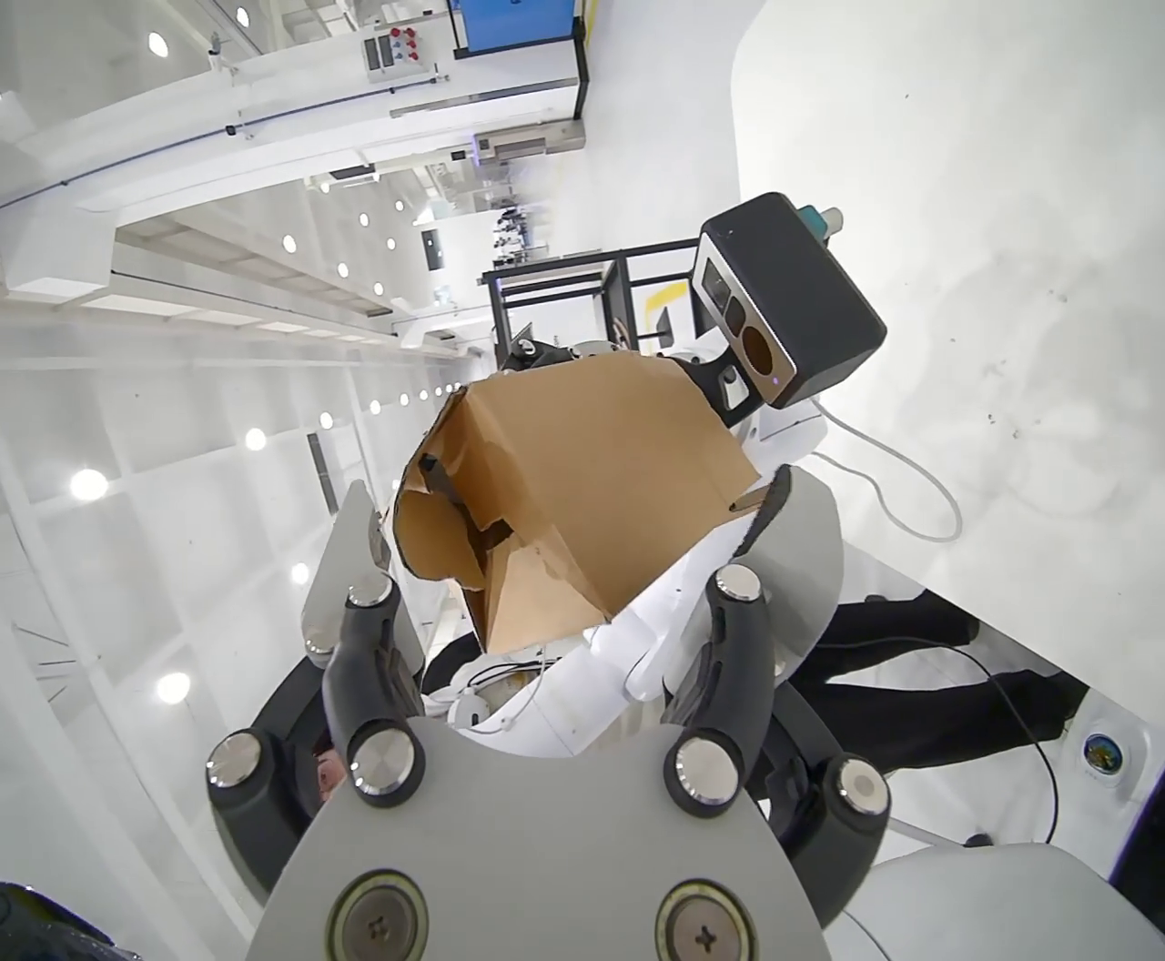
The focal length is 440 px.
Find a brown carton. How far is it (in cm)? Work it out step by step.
Position in the image: (556, 489)
Edge pixels: (477, 382), (641, 591)
Size in the image = √((641 − 477)² + (591 − 382)²) = 266 px
Real size ≈ 8.2 cm
Distance from the camera = focal length × real size / size in the image = 440 × 8.2 / 266 = 13.6 cm
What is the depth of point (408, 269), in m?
5.749
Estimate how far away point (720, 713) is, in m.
0.066
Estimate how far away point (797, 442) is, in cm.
28.3
